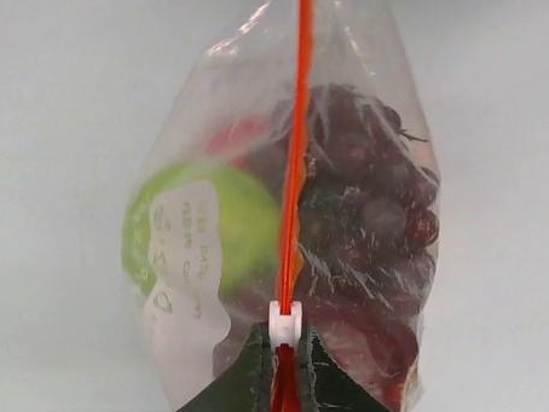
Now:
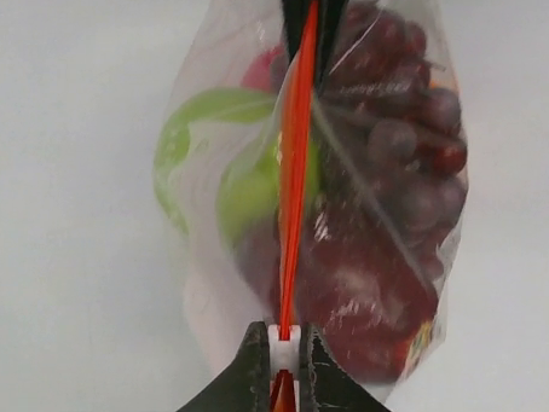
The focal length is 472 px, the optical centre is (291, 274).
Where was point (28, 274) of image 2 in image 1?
[16, 185]
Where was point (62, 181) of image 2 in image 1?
[53, 87]
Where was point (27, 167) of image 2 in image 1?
[14, 69]
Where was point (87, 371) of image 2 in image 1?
[79, 287]
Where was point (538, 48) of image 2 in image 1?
out of view
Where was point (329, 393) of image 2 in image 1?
on the gripper
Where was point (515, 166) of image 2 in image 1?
[528, 88]
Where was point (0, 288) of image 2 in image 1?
out of view
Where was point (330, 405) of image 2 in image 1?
on the gripper
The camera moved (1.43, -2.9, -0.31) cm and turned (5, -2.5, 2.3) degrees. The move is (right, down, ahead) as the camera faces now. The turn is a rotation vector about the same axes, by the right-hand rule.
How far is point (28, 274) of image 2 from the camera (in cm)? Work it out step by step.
In image 1: (16, 185)
Lens distortion: small
Corrected for the turn = (16, 185) rotated by (-5, 2.5, -2.3) degrees = (43, 239)
Parallax in y = 239 − 274 = -35 px
Pixels from centre = 239 − 274 = -35 px
Depth = (focal length × move down − pixels from centre × move ahead) ÷ parallax = (472 × (-2.9) − (-35) × (-0.31)) ÷ (-35) = (-1368.8 − 10.85) ÷ (-35) = -1379.65 ÷ (-35) = 39.4 cm
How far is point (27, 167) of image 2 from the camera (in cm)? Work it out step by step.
In image 1: (14, 69)
Lens distortion: small
Corrected for the turn = (14, 69) rotated by (-5, 2.5, -2.3) degrees = (42, 131)
Parallax in y = 131 − 167 = -36 px
Pixels from centre = 131 − 274 = -143 px
Depth = (focal length × move down − pixels from centre × move ahead) ÷ parallax = (472 × (-2.9) − (-143) × (-0.31)) ÷ (-36) = (-1368.8 − 44.33) ÷ (-36) = -1413.13 ÷ (-36) = 39.3 cm
